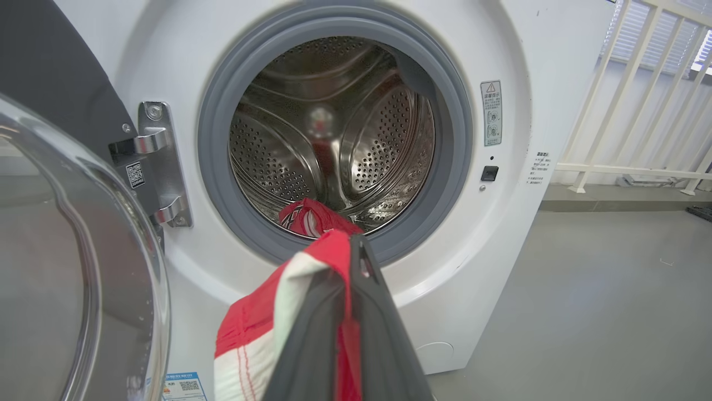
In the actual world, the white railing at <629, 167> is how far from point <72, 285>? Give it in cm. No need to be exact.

212 cm

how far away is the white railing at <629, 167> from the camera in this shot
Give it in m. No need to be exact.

1.42 m

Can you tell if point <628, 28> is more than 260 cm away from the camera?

no

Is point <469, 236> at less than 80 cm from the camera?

yes

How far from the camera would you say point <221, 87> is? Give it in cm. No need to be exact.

27 cm

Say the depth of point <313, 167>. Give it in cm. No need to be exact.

68 cm

